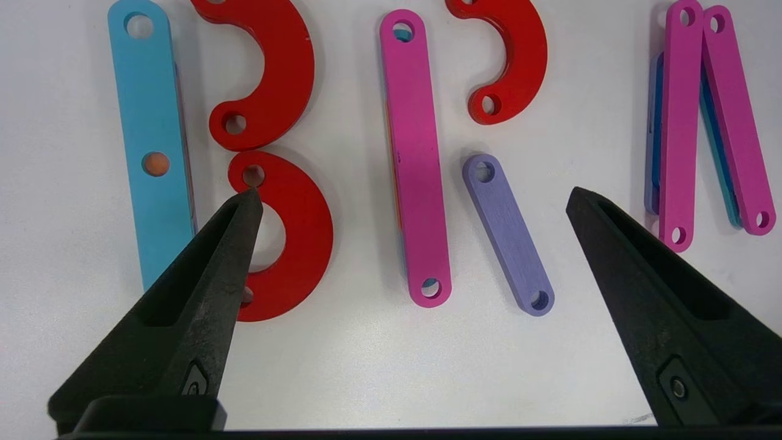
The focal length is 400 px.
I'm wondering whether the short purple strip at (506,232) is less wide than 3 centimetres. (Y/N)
Y.

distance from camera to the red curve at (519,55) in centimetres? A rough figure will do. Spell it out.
Nineteen centimetres.

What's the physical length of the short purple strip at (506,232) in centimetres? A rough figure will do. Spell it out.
Nine centimetres.

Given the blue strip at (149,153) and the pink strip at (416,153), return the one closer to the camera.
The blue strip.

